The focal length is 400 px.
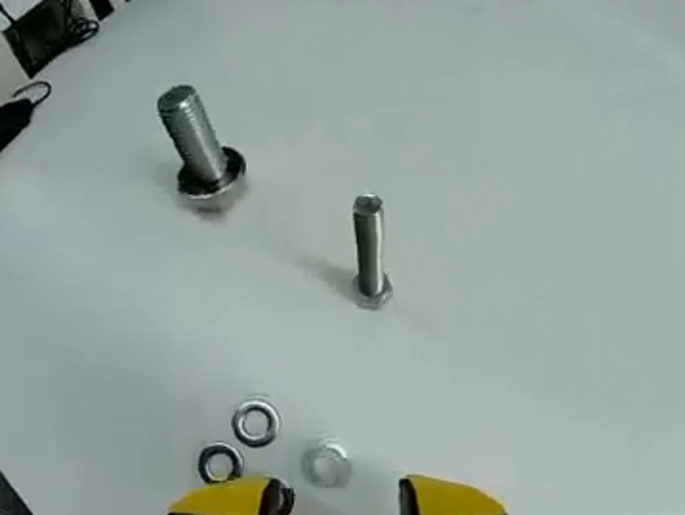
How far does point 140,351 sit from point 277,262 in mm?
79

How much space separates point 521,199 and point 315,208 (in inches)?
4.22

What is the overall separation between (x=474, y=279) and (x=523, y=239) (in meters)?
0.036

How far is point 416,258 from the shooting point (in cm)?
18.1

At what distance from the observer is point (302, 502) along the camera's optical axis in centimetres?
13.2

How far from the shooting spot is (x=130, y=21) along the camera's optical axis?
1.248 ft

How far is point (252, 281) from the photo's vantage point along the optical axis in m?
0.182

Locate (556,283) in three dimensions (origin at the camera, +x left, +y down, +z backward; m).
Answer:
(-0.100, 0.010, -0.170)

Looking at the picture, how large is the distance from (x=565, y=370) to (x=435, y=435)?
2.52 inches

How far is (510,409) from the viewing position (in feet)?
0.471

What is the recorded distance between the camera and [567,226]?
0.185 m

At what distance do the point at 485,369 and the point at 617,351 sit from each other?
0.225 feet

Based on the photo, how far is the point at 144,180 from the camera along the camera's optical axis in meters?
0.224

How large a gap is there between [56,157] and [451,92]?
29.8 centimetres

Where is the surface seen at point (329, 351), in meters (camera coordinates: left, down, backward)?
(0.005, 0.039, -0.162)

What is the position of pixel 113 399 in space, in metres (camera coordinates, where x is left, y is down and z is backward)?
(0.107, 0.064, -0.157)

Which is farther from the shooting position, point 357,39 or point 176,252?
point 357,39

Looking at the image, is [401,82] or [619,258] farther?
[401,82]

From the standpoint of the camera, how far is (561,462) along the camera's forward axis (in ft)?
0.425

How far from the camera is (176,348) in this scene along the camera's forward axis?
168 millimetres

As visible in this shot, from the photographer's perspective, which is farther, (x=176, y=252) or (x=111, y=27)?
(x=111, y=27)

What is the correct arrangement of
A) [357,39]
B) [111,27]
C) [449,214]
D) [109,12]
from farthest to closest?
[109,12] → [111,27] → [357,39] → [449,214]

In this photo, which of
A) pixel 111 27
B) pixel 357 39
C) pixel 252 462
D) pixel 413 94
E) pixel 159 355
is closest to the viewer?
pixel 252 462
